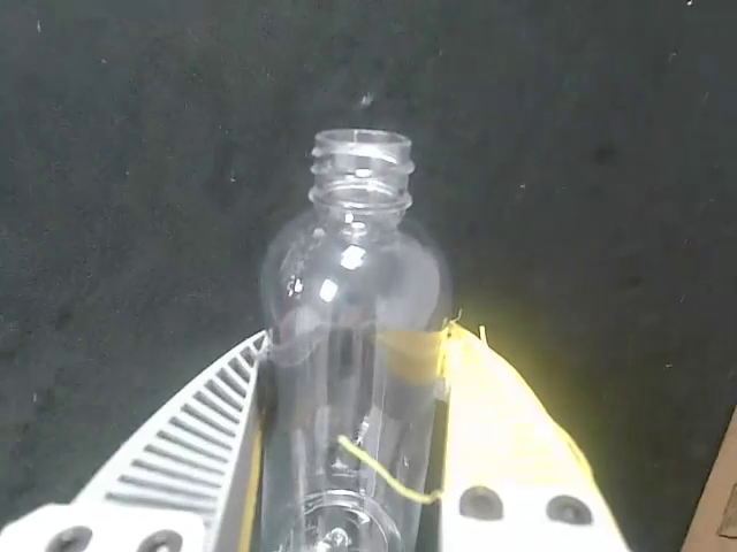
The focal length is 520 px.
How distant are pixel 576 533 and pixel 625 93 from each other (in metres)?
0.237

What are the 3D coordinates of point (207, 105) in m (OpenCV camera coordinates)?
(-0.069, -0.076, 0.244)

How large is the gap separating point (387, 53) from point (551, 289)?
0.137 m

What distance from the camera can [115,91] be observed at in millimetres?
246

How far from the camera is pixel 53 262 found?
21.7 cm

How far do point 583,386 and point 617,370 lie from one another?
0.053 ft

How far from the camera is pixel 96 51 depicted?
25.4 cm

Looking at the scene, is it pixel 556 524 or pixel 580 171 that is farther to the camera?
pixel 580 171

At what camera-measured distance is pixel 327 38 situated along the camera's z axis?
0.852 ft

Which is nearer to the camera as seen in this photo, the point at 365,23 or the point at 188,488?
the point at 188,488

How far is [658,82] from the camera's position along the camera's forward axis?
0.255 metres

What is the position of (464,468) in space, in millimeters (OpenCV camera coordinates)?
(18, 33, 86)

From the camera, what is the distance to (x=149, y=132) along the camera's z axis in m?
0.239

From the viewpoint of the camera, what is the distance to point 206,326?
209 millimetres

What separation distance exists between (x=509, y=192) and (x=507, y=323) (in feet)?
0.196

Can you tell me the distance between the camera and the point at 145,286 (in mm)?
215

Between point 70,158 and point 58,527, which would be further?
point 70,158

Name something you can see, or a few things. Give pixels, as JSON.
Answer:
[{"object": "uncapped bottle", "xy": [357, 219]}]
